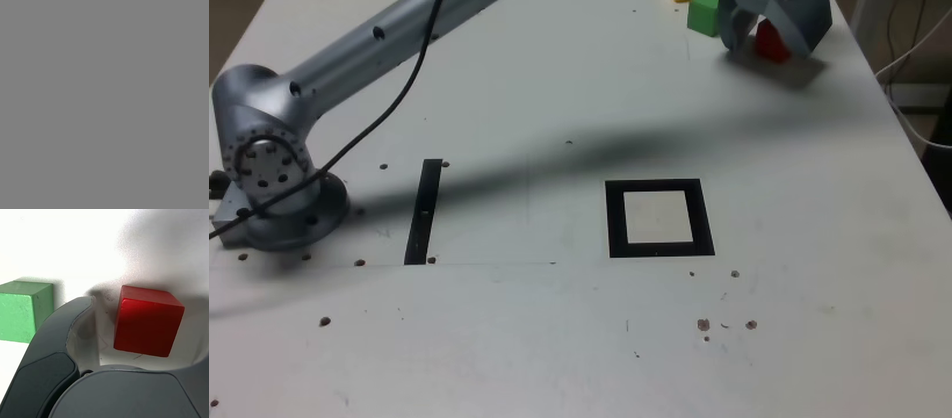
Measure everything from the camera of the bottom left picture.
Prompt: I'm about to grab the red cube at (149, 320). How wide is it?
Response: 1.6 in

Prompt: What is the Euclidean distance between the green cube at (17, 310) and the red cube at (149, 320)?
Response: 3.7 in

